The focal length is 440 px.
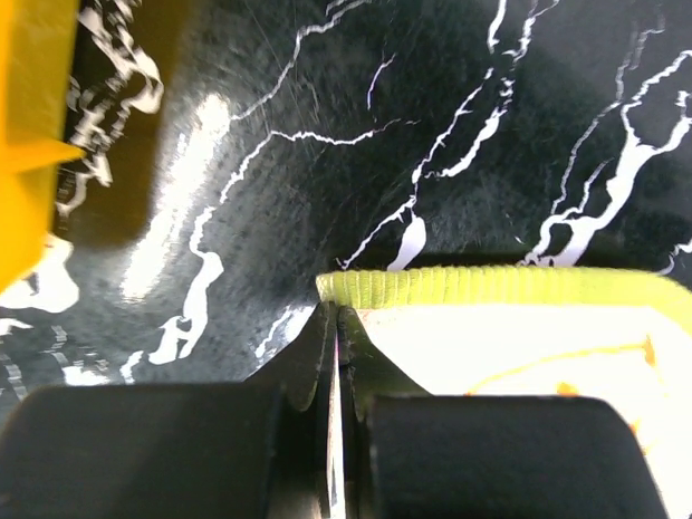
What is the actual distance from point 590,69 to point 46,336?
0.694 feet

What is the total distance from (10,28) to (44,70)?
1.9cm

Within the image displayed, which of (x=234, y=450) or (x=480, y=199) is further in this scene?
(x=480, y=199)

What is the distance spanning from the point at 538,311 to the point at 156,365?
0.146 m

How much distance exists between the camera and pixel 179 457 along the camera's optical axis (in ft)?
0.103

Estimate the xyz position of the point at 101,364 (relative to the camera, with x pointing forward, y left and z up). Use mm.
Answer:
(167, 95, -41)

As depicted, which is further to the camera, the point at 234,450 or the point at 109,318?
the point at 109,318

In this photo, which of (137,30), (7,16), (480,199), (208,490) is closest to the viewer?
(208,490)

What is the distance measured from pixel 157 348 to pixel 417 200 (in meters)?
0.112

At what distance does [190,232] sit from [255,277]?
27 millimetres

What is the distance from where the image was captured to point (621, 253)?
0.159 m

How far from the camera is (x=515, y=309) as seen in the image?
0.520ft

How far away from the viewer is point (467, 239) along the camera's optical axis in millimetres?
155

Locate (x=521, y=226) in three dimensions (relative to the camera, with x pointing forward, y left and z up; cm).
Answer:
(15.4, -6.2, 1.2)

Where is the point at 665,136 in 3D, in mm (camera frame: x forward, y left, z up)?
(144, -107, 41)

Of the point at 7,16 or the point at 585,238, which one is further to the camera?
the point at 585,238

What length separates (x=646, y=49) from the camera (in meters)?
0.135

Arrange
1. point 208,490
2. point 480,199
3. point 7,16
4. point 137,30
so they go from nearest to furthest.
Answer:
point 208,490
point 7,16
point 137,30
point 480,199

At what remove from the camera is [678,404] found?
176 mm

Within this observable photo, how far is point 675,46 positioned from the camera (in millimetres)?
135

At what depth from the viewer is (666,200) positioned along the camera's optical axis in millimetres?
152

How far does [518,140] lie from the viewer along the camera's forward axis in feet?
0.470
